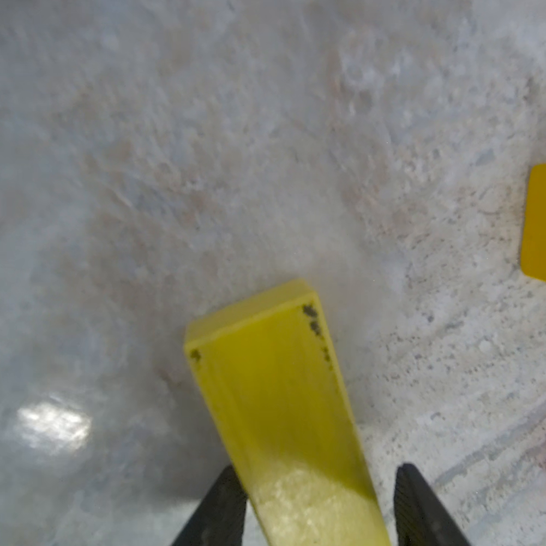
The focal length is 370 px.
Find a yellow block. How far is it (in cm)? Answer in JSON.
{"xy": [258, 349], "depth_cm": 7.2}
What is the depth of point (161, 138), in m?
0.075
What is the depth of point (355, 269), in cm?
9.4
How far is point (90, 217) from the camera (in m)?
0.074
